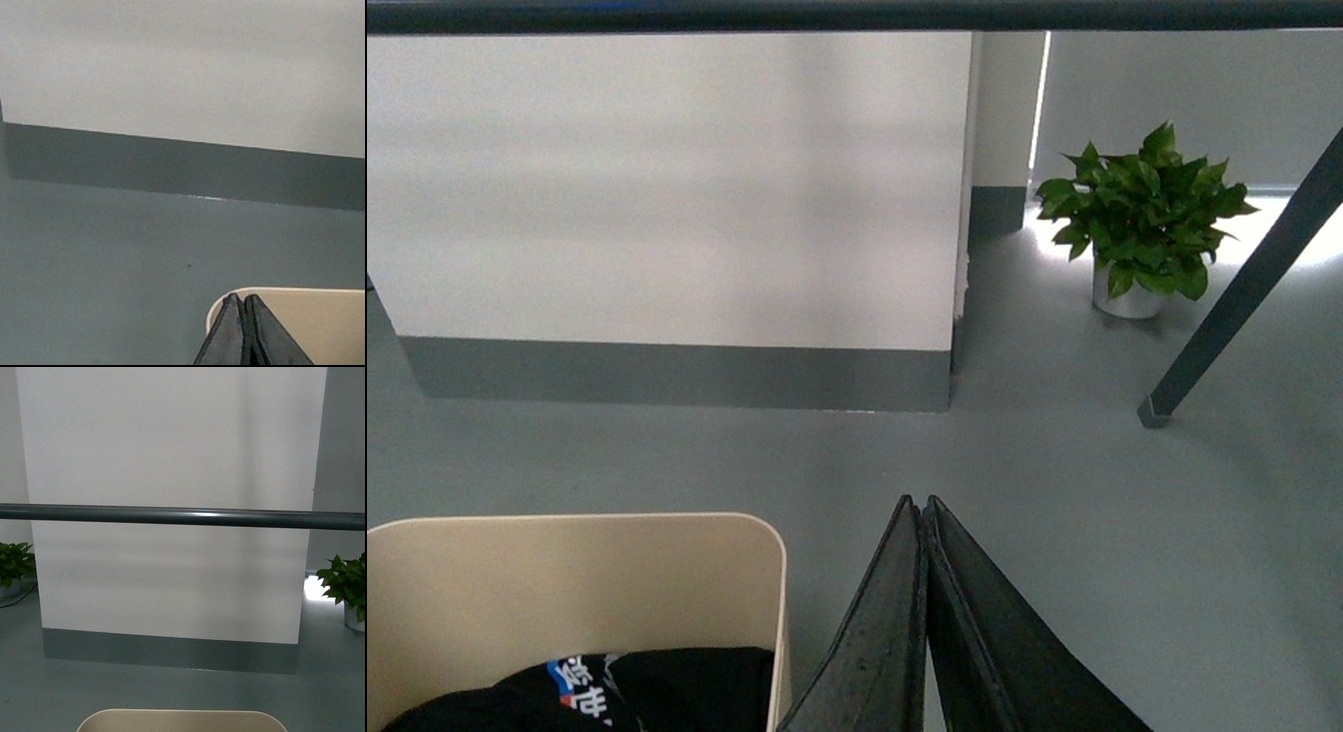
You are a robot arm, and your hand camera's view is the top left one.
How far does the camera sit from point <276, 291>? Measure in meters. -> approximately 0.504 m
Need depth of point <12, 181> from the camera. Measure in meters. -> approximately 1.052 m
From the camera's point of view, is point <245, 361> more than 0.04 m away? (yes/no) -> yes
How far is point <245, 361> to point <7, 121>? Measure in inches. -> approximately 38.1 in
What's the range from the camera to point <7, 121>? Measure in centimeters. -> approximately 97.7 cm
